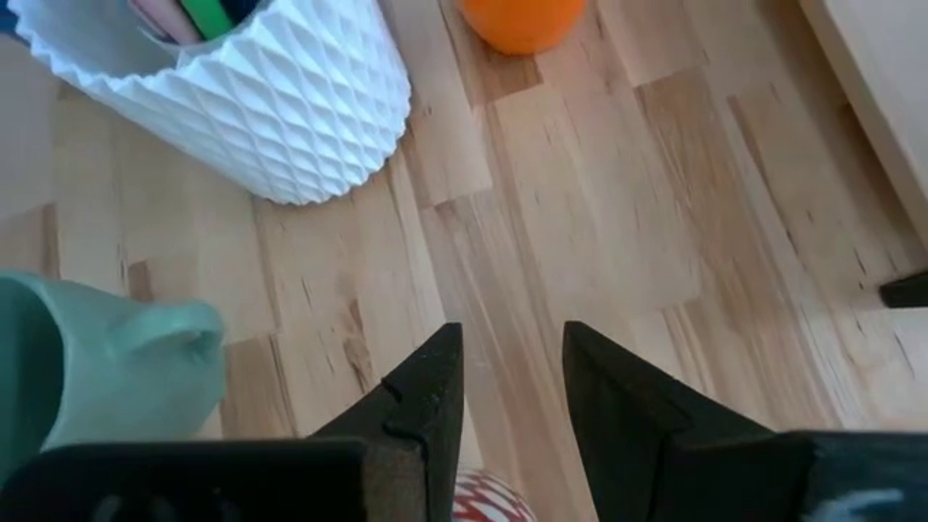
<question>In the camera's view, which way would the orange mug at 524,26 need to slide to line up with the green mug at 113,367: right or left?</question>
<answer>left</answer>
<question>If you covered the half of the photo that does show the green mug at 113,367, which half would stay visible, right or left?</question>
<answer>right</answer>
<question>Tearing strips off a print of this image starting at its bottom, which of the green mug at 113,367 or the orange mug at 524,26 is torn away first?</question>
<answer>the green mug</answer>
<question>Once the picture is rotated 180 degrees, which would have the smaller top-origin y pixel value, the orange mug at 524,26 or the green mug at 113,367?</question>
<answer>the green mug</answer>
